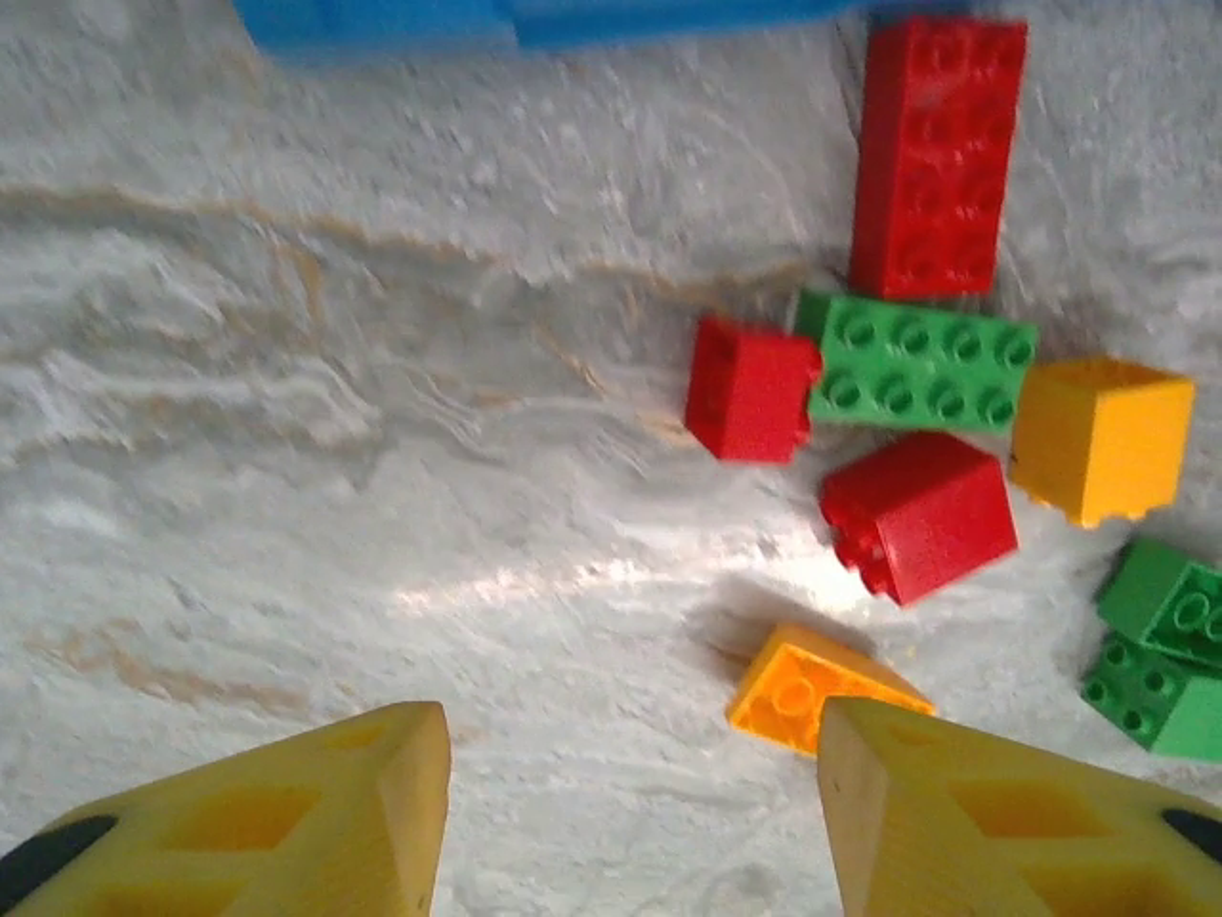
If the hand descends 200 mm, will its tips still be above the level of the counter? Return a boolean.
False
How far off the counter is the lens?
195 mm
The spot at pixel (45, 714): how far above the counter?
0 mm
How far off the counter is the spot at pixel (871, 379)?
19 mm
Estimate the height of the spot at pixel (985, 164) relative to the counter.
19 mm
